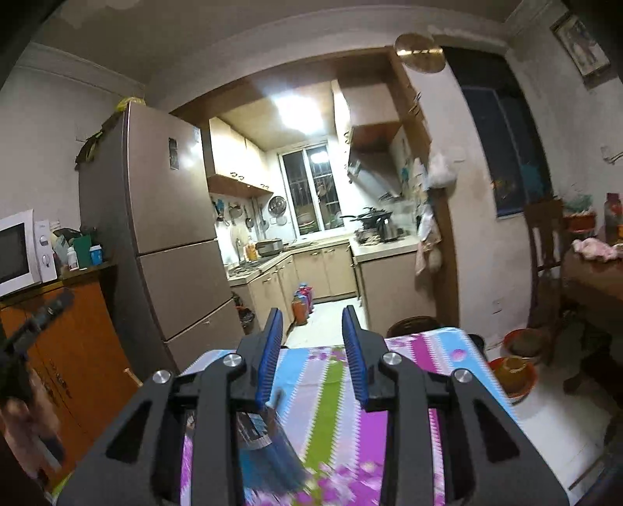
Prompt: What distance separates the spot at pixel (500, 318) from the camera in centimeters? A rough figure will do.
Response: 124

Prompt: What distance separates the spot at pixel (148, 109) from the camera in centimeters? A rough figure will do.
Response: 76

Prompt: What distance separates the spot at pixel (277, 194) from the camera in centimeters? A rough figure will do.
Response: 347

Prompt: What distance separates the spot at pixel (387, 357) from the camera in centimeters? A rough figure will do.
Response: 7

